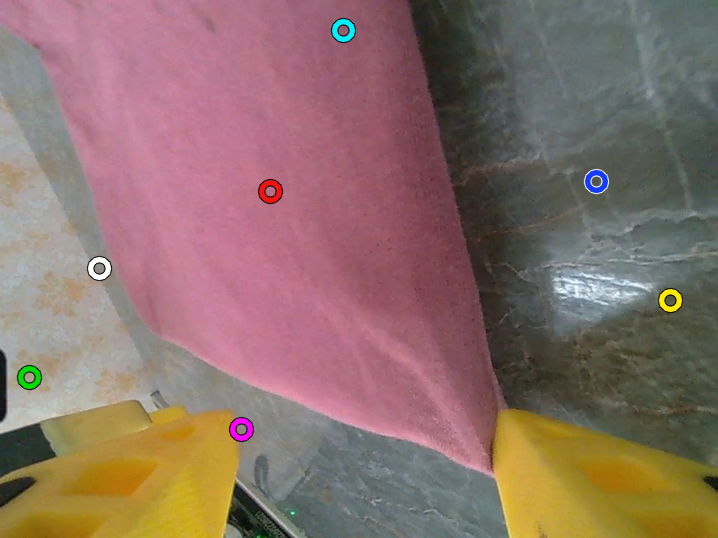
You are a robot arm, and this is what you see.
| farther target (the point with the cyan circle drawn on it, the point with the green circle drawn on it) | the point with the green circle drawn on it |
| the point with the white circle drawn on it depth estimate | 44 centimetres |
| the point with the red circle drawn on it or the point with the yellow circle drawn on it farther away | the point with the red circle drawn on it |
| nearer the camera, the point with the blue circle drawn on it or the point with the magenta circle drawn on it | the point with the blue circle drawn on it |
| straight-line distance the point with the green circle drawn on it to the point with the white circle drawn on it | 19 centimetres |
